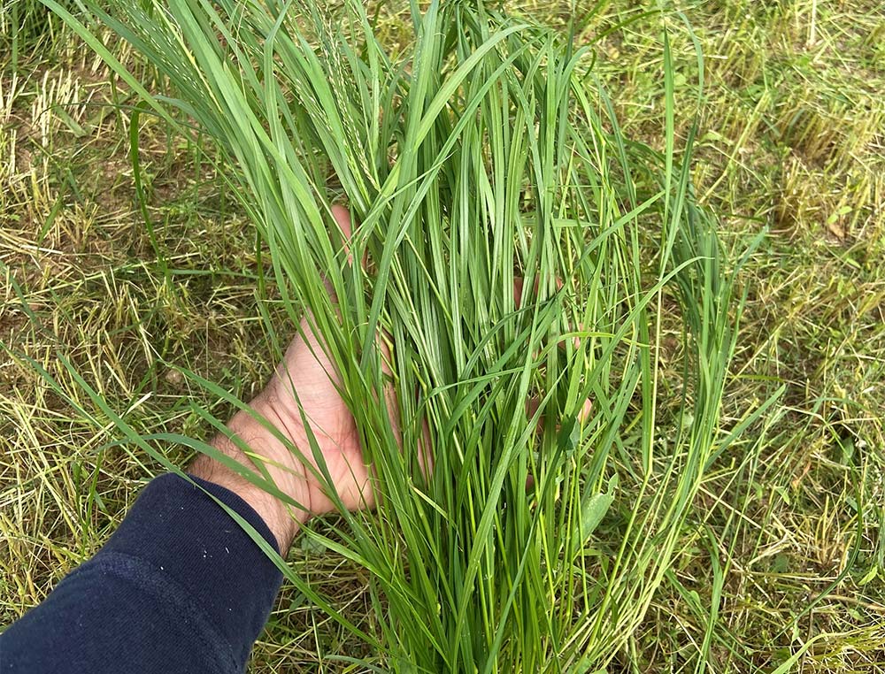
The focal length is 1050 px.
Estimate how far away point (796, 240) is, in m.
0.667
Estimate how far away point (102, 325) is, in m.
0.636
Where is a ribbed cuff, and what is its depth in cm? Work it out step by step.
Pixel: (203, 555)
Opposite edges: (141, 494), (266, 619)
Size in pixels = sqrt((266 - 141)^2 + (619 - 494)^2) = 177 px
Physical size: about 8.5 cm
Depth = focal length * physical size / size in pixels = 1050 * 8.5 / 177 = 50.4 cm
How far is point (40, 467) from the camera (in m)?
0.611
